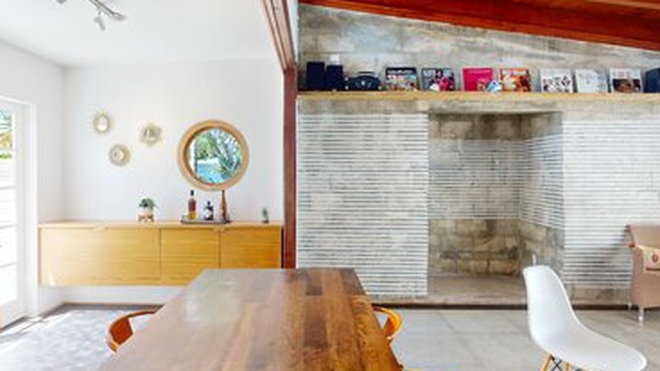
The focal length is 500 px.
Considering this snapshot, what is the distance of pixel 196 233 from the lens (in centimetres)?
491

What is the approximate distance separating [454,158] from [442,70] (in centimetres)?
137

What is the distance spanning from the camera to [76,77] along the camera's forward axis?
539 cm

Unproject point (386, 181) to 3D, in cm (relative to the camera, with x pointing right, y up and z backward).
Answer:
(57, 4, -512)

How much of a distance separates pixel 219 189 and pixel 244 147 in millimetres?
521

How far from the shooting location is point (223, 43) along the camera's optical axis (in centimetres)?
472

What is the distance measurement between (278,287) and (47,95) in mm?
3960

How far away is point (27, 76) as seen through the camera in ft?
15.6

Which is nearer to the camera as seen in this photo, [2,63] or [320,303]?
[320,303]

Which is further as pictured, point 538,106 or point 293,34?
point 538,106

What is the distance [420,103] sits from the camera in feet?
16.7

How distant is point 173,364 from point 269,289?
100 cm

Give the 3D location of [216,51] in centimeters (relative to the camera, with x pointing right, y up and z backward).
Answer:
(-115, 135, -498)

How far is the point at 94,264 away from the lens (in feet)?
16.1

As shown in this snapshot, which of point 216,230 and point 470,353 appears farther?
point 216,230

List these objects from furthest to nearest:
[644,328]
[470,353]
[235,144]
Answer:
1. [235,144]
2. [644,328]
3. [470,353]

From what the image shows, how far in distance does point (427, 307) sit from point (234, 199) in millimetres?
2307

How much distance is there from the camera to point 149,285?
5.01m

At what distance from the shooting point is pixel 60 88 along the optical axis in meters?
5.35

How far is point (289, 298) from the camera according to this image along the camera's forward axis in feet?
7.73

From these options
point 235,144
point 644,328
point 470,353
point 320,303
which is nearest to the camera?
point 320,303

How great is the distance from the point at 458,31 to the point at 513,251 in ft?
9.21

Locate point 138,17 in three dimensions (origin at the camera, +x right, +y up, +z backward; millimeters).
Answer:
(-1507, 1329, -3879)
